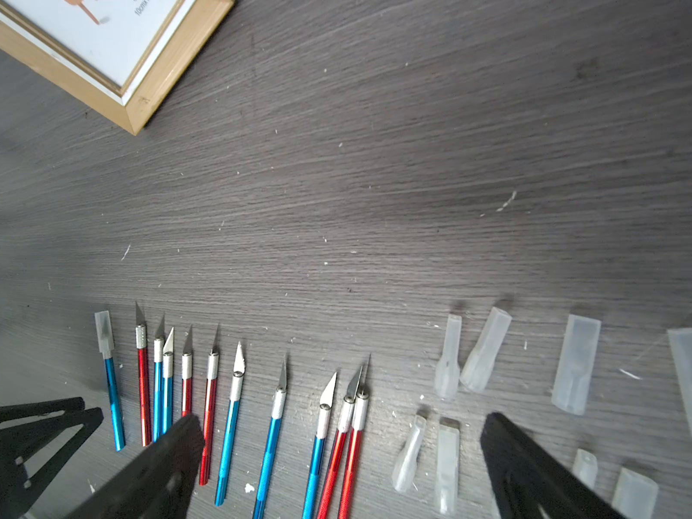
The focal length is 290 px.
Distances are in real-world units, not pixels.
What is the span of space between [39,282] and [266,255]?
414mm

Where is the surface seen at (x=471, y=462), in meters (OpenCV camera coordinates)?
(0.071, 0.107, 0.162)

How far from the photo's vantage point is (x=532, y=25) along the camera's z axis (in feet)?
0.46

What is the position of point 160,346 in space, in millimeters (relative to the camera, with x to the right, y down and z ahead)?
(-179, 78, 281)

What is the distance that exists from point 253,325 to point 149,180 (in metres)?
0.17

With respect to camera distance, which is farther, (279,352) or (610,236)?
(279,352)

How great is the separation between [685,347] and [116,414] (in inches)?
17.61

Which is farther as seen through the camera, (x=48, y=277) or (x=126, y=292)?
(x=48, y=277)

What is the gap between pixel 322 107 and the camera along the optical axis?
19.2 centimetres

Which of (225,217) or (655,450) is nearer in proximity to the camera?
(655,450)

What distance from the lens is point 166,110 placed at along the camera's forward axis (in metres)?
0.26

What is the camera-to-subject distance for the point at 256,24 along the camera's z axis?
21.3 centimetres

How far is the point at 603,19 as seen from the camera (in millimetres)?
127

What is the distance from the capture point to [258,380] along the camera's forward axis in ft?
0.77

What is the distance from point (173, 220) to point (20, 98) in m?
0.36

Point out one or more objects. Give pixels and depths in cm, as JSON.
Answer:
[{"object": "loose caps", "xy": [575, 364], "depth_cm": 13.2}]

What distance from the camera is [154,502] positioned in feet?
0.21

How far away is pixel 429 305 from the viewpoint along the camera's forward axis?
0.17 meters
